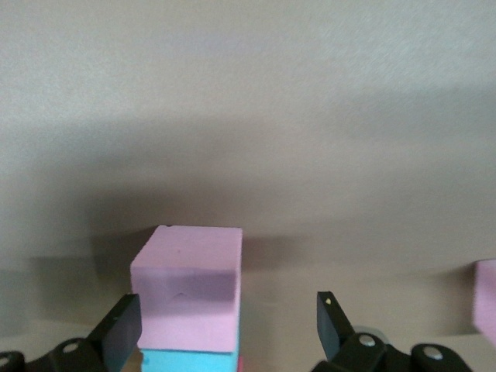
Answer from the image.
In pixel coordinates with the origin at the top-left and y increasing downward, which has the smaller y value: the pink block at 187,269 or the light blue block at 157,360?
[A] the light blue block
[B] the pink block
[B]
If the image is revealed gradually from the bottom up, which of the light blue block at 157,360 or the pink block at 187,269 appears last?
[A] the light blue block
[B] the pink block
[B]
